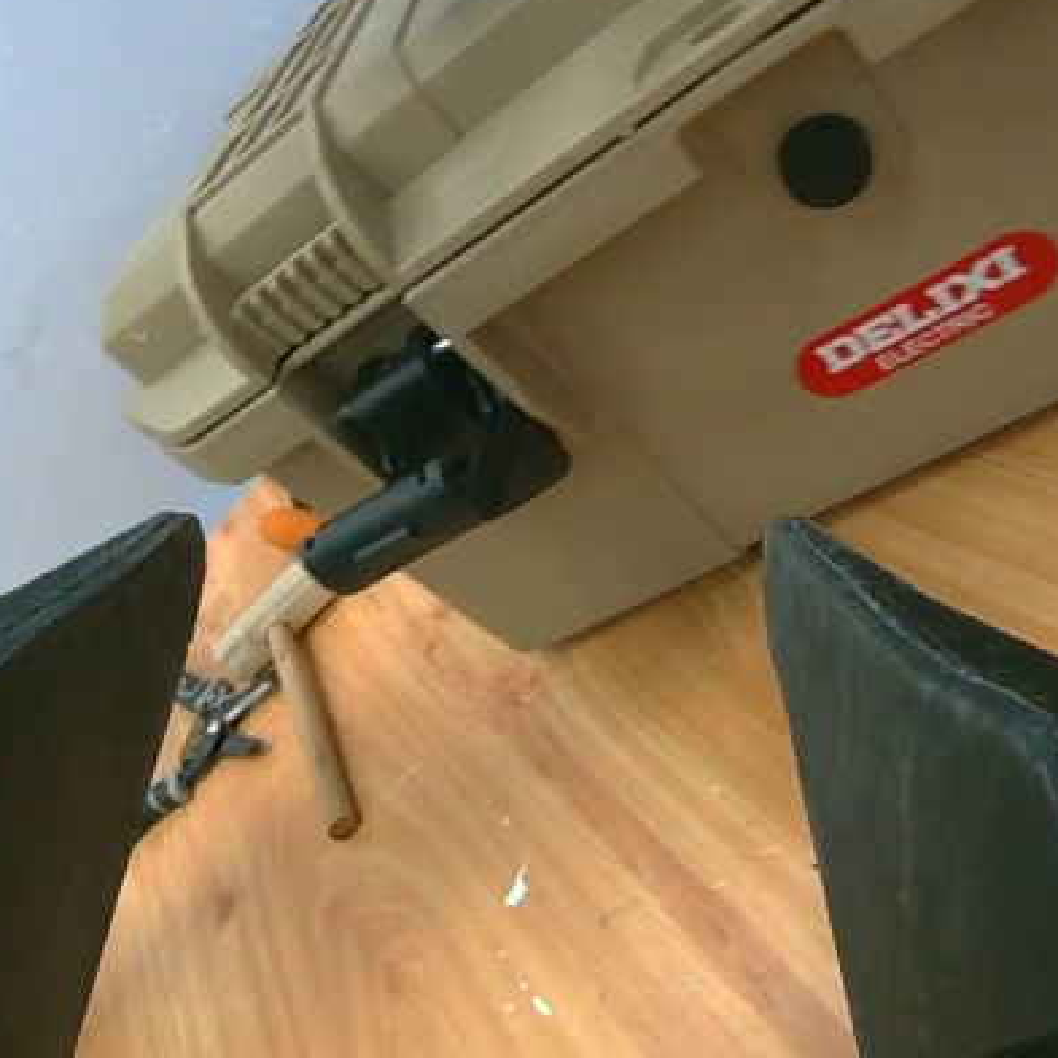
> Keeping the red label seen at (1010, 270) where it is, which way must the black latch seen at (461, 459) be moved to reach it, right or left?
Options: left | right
right
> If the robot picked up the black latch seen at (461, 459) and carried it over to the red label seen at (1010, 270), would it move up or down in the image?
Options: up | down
up
